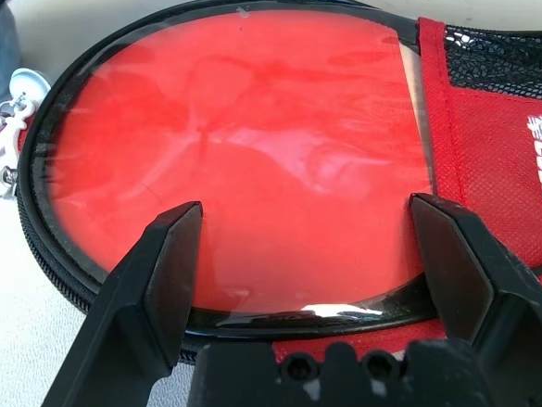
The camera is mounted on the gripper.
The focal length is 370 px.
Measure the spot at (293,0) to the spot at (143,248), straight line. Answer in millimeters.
about 171 millimetres

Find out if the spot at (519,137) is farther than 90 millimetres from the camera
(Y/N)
Y

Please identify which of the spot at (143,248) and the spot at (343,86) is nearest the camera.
the spot at (143,248)

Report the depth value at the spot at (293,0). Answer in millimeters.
about 201 millimetres

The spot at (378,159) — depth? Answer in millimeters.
about 141 millimetres

